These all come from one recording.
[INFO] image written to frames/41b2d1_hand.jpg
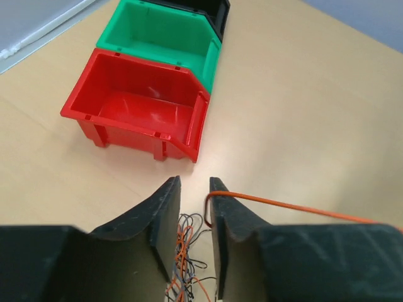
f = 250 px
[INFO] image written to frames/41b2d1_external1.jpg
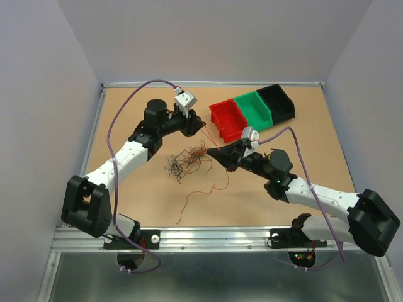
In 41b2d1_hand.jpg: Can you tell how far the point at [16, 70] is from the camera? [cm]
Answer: Relative to the camera, the point at [16, 70] sits at a depth of 40.9 centimeters.
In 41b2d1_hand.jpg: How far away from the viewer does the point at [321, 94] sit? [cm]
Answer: The estimated depth of the point at [321, 94] from the camera is 47.4 centimeters.
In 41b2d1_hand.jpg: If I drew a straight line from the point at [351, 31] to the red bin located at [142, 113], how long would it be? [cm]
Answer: From the point at [351, 31] to the red bin located at [142, 113] it is 52.8 centimeters.
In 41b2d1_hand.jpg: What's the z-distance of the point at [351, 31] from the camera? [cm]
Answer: The point at [351, 31] lies at roughly 57.1 centimeters from the camera.
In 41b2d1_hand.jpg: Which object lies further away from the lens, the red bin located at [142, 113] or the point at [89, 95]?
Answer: Between the red bin located at [142, 113] and the point at [89, 95], the greater distance from the camera belongs to the red bin located at [142, 113].
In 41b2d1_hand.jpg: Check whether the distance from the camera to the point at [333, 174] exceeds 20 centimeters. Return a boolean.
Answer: True
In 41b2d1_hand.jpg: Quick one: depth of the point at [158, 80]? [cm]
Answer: The range from the camera to the point at [158, 80] is 37.8 centimeters.
